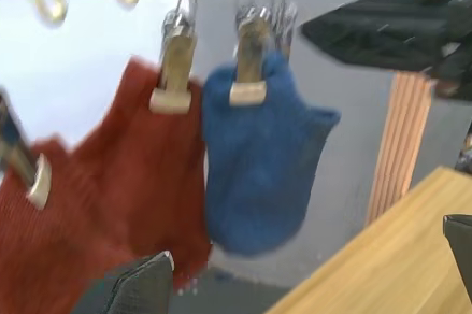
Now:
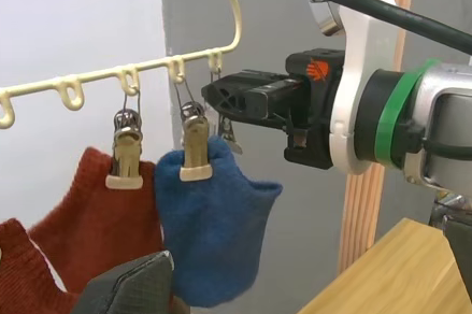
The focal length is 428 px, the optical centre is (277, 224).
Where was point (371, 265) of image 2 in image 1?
[404, 214]
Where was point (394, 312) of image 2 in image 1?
[428, 265]
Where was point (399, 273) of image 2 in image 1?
[433, 225]
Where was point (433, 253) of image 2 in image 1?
[470, 205]
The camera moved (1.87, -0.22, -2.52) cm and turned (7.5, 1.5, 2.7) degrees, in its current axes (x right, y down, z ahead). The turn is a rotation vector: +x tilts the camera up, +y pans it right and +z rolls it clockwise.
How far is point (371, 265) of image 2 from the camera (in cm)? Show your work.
Same point in image 1: (404, 214)
Lens distortion: small
With the camera's turn undone = (404, 214) rotated by (-7.5, -1.5, -2.7) degrees = (393, 264)
Parallax in x = 393 - 371 = 22 px
Pixels from centre = 393 - 277 = 116 px
Depth = (focal length · move right - pixels from centre · move ahead) / parallax = (428 · 1.87 - 116 · (-2.52)) / 22 = (800.36 - (-292.32)) / 22 = 1092.68 / 22 = 49.7 cm
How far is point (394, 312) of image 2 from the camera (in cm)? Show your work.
Same point in image 1: (428, 265)
Lens distortion: small
With the camera's turn undone = (428, 265) rotated by (-7.5, -1.5, -2.7) degrees = (422, 315)
Parallax in x = 422 - 394 = 28 px
Pixels from centre = 422 - 277 = 145 px
Depth = (focal length · move right - pixels from centre · move ahead) / parallax = (428 · 1.87 - 145 · (-2.52)) / 28 = (800.36 - (-365.4)) / 28 = 1165.76 / 28 = 41.6 cm
